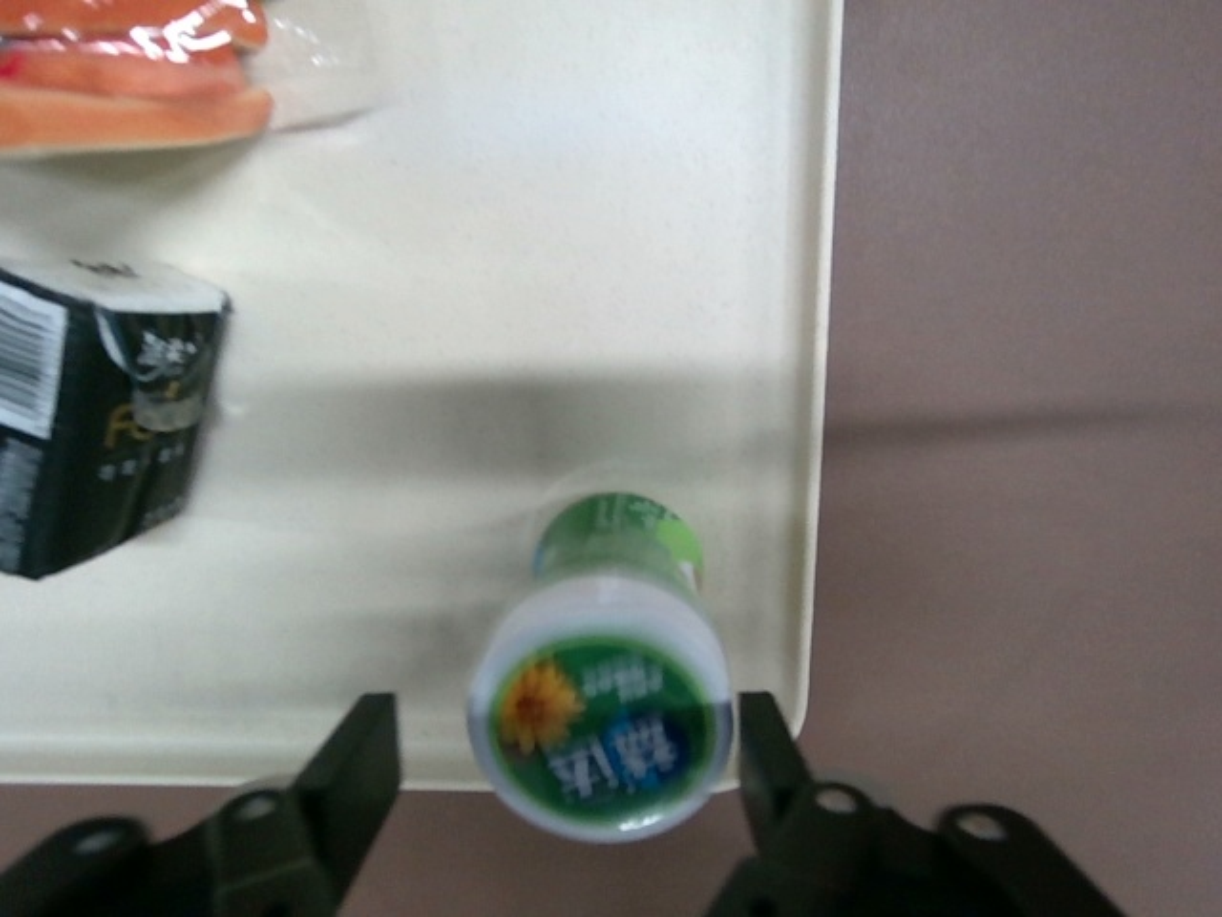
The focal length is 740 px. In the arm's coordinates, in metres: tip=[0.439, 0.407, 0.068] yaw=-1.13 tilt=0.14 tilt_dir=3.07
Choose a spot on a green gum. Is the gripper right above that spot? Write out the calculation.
Green gum: at (604, 707)
Going straight down, the gripper lands at: (573, 712)
Gap right in the picture: about 0.008 m
Gap up in the picture: about 0.005 m
Picture right, in the arm's axes = (cos(yaw), sin(yaw)) = (cos(-1.13), sin(-1.13)) = (0.427, -0.904)
Picture up, in the arm's axes = (-sin(yaw), cos(yaw)) = (0.904, 0.427)
Move = gap right * picture right + gap up * picture up = 0.008 * (0.427, -0.904) + 0.005 * (0.904, 0.427) = (0.008, -0.005) m
New position = tip + move = (0.439, 0.407) + (0.008, -0.005) = (0.447, 0.402) m
Distance to move = sqrt(0.008^2 + (-0.005)^2) = 0.009 m
Lined up (within 0.02 m)? 0.009 < 0.02, so yes
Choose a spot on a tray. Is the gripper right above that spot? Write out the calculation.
Tray: at (478, 249)
Going straight down, the gripper lands at: (573, 712)
Gap right in the picture: about -0.033 m
Gap up in the picture: about 0.097 m
Picture right, in the arm's axes = (cos(yaw), sin(yaw)) = (cos(-1.13), sin(-1.13)) = (0.427, -0.904)
Picture up, in the arm's axes = (-sin(yaw), cos(yaw)) = (0.904, 0.427)
Move = gap right * picture right + gap up * picture up = -0.033 * (0.427, -0.904) + 0.097 * (0.904, 0.427) = (0.074, 0.071) m
New position = tip + move = (0.439, 0.407) + (0.074, 0.071) = (0.513, 0.478) m
Distance to move = sqrt(0.074^2 + 0.071^2) = 0.103 m
Lined up (within 0.02 m)? 0.103 >= 0.02, so no
